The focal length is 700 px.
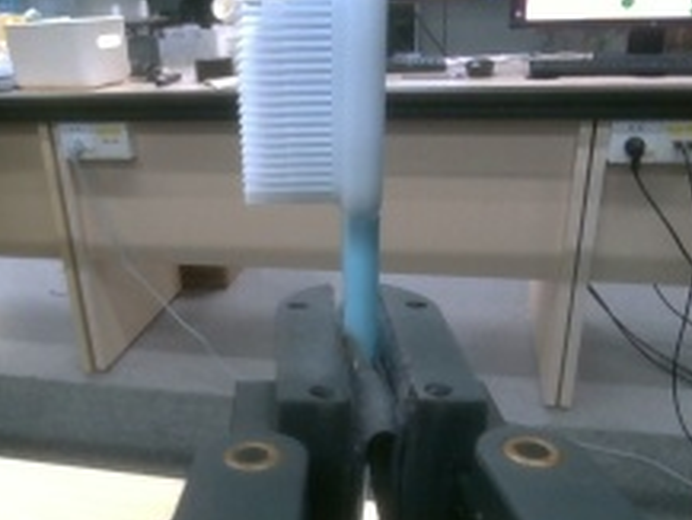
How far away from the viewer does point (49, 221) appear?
164.6 cm

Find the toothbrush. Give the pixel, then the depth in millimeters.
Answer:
[342, 87], 87 millimeters

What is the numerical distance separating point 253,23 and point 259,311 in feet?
6.883

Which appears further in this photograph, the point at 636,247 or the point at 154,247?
the point at 154,247

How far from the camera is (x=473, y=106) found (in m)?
1.007

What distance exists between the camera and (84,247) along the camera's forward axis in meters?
1.669

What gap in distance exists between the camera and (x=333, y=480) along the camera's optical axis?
0.078m

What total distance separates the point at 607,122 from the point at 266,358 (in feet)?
3.372

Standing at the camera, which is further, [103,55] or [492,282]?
[492,282]

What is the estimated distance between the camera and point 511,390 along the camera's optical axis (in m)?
1.753

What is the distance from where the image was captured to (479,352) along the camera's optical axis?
1933 millimetres

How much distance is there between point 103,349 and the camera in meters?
1.800

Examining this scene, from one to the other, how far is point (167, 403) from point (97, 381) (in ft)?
0.774

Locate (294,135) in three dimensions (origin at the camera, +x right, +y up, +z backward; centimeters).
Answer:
(-0.7, 1.6, -9.0)

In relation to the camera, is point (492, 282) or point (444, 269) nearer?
point (444, 269)

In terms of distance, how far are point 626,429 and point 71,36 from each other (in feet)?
4.943

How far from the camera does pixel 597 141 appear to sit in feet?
4.662

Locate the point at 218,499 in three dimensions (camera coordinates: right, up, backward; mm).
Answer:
(-12, -22, -62)
